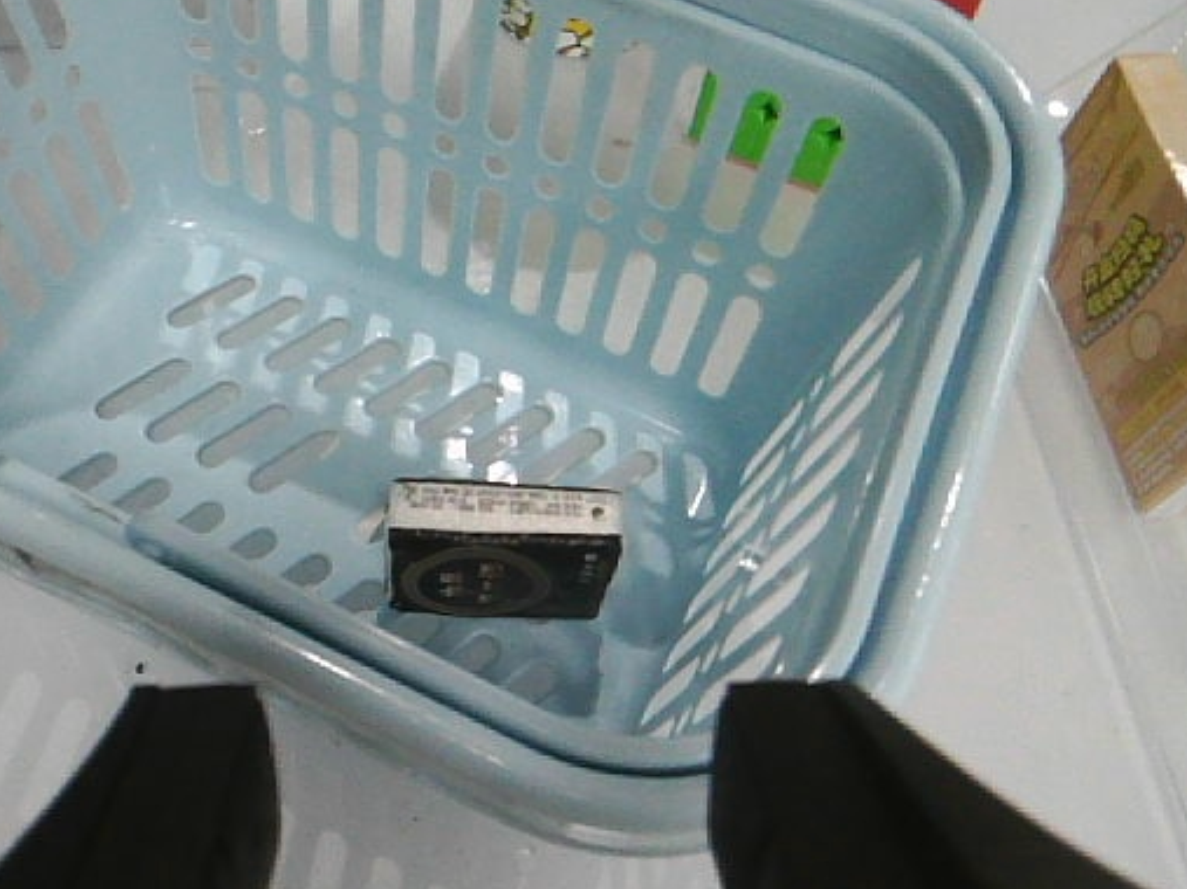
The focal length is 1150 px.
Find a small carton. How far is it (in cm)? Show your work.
Position in the image: (1136, 265)
Endpoints: (1135, 57), (1135, 499)
Apparent span = 499 − 57 = 442 px
Actual span ≈ 16.6 cm
Distance = focal length × actual span / apparent span = 1150 × 16.6 / 442 = 43.2 cm
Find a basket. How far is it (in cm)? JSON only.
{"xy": [263, 228], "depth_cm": 46.3}
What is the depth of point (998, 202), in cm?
26.9
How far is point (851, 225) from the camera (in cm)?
33.0
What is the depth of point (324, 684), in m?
0.205
